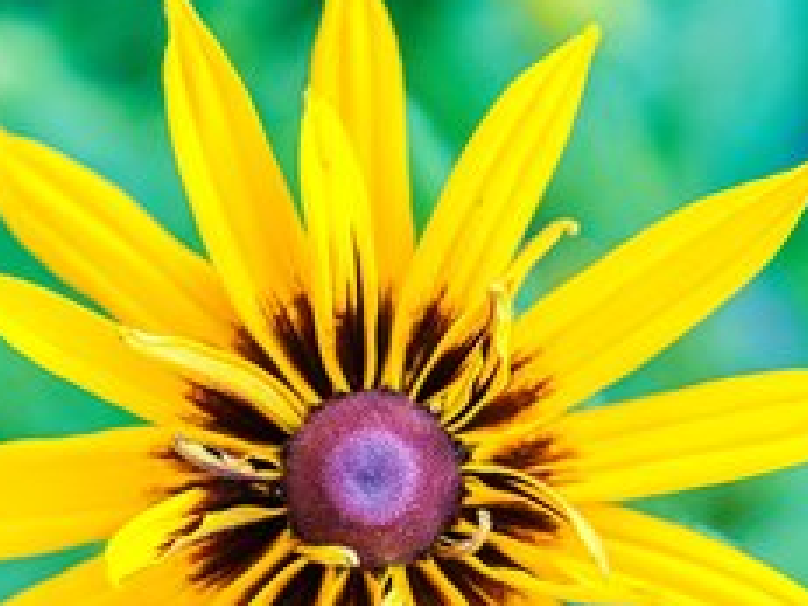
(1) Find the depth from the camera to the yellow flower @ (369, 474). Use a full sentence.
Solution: The z-distance from the camera to the yellow flower @ (369, 474) is 25.9 cm.
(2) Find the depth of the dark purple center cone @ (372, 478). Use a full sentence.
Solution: The z-distance from the camera to the dark purple center cone @ (372, 478) is 25.9 cm.
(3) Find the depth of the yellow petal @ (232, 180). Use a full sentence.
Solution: The z-distance from the camera to the yellow petal @ (232, 180) is 25.0 cm.
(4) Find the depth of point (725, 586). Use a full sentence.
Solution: The z-distance from the camera to point (725, 586) is 24.6 cm.
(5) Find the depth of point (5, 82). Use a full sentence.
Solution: The z-distance from the camera to point (5, 82) is 34.7 cm.
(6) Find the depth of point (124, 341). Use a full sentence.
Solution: The z-distance from the camera to point (124, 341) is 25.0 cm.
